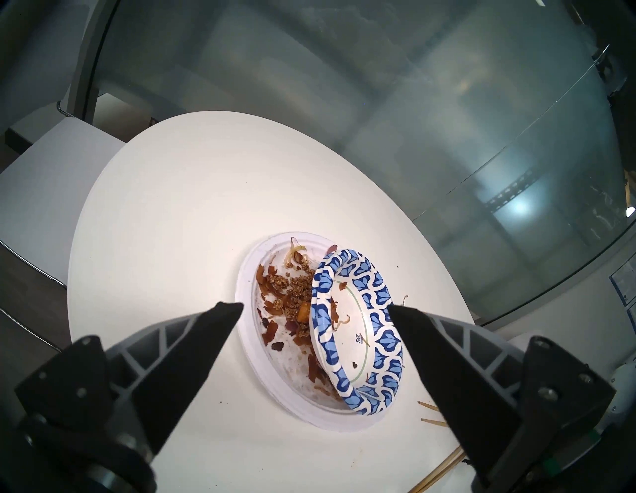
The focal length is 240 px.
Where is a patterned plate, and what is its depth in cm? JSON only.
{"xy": [354, 327], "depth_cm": 31.9}
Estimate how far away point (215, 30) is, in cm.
61.0
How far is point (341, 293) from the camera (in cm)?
32.0
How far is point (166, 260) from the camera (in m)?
0.230
